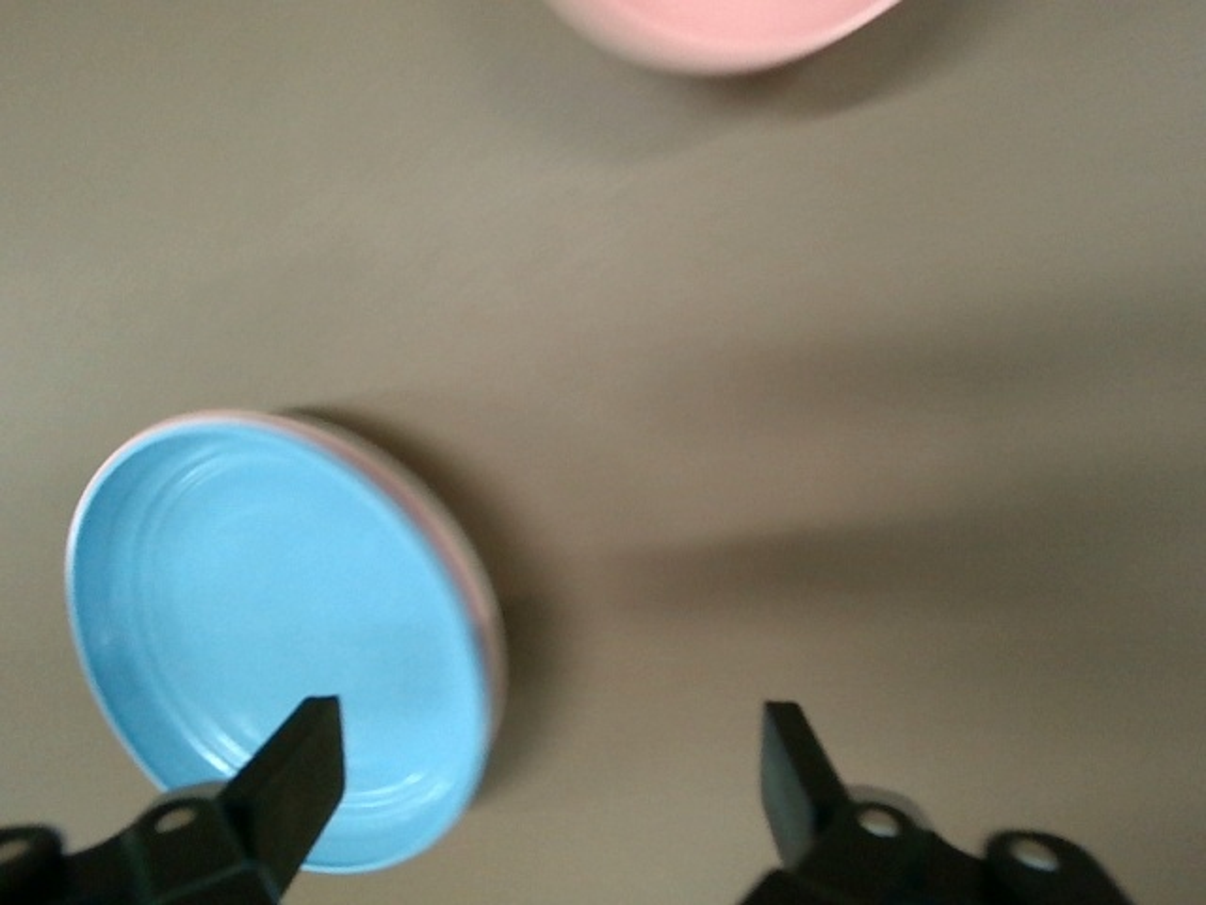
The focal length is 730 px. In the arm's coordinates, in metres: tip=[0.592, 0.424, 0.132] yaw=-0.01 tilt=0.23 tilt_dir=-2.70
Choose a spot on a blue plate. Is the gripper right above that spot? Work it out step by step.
Blue plate: at (260, 564)
Where the gripper would land: (645, 537)
Gap right in the picture ≈ -0.162 m
Gap up in the picture ≈ -0.017 m
Picture right, in the arm's axes = (cos(yaw), sin(yaw)) = (cos(-0.01), sin(-0.01)) = (1.000, -0.010)
Picture up, in the arm's axes = (-sin(yaw), cos(yaw)) = (0.010, 1.000)
Move = gap right * picture right + gap up * picture up = -0.162 * (1.000, -0.010) + (-0.017) * (0.010, 1.000) = (-0.162, -0.015) m
New position = tip + move = (0.592, 0.424) + (-0.162, -0.015) = (0.430, 0.409) m
Distance to move = sqrt((-0.162)^2 + (-0.015)^2) = 0.163 m
Lined up (within 0.02 m)? 0.163 >= 0.02, so no
